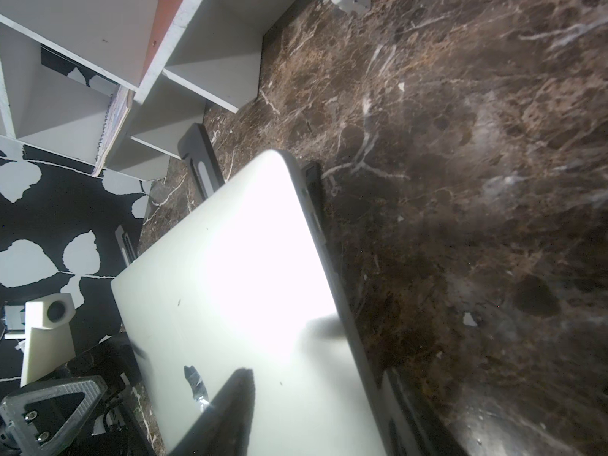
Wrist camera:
required lateral move for the laptop lid at (229,277): Left
up-down alignment to the laptop lid at (229,277), tool frame: 0.009 m up
jaw tips to the laptop lid at (229,277) forward along the gripper's axis: 0.047 m
